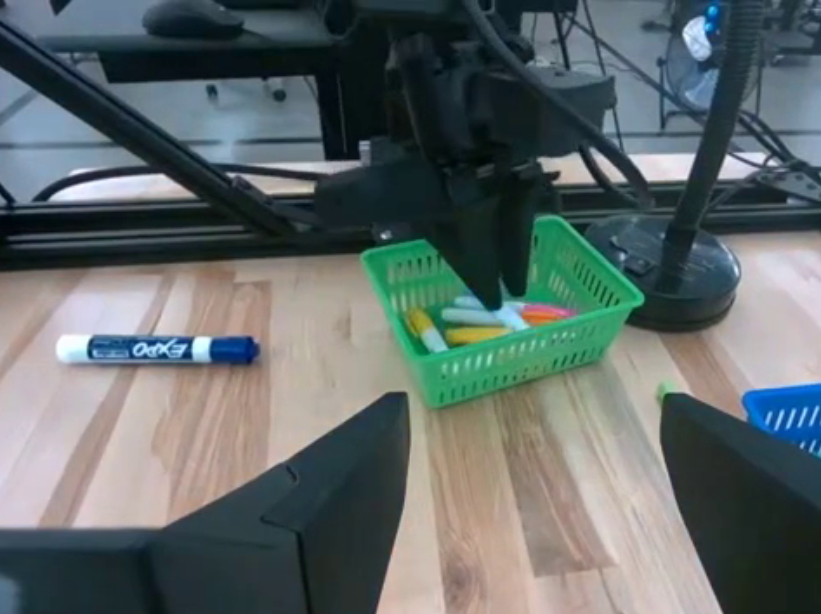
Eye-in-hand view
Question: What side-to-side motion aligns the claw with the blue cap at 235,349, in centimeters? Use signs: + is right.
Answer: -16.6

Question: The distance from the gripper fingertips to the blue marker at 82,349 is what, in centimeters?
Answer: 35.2

